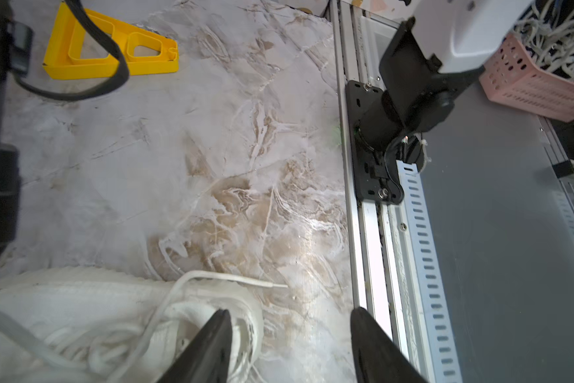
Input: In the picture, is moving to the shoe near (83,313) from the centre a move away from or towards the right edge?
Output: away from
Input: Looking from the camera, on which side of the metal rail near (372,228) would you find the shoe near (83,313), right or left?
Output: left
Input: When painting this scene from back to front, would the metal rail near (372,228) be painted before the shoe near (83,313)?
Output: yes
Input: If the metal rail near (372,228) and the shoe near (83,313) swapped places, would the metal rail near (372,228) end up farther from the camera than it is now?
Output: no
